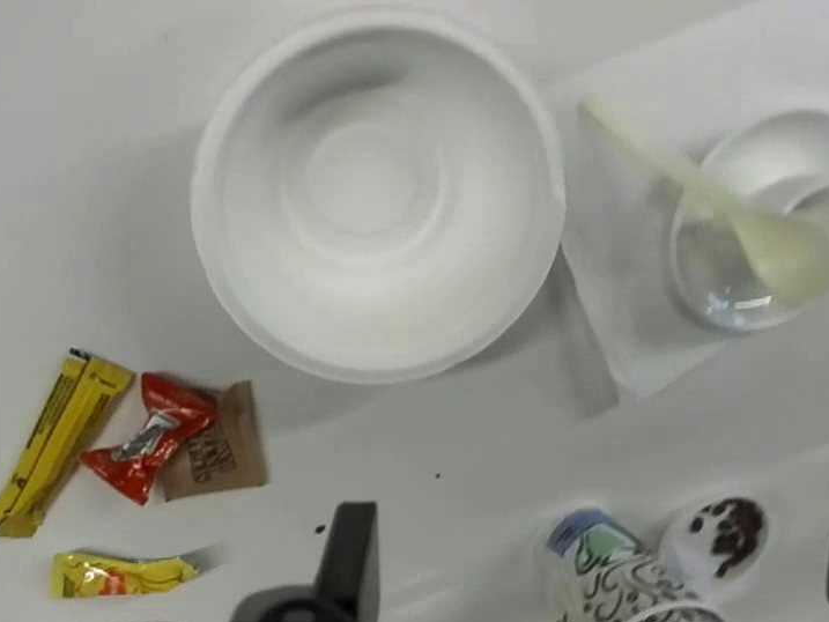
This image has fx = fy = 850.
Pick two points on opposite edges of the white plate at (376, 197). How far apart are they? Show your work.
Real size ~ 15.3 cm
Edges: (198, 245), (555, 156)
Size in pixels = sqrt((555 - 198)**2 + (245 - 156)**2) = 368 px
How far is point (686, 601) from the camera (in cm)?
42.7
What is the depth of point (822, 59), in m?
0.423
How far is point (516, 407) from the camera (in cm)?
48.1
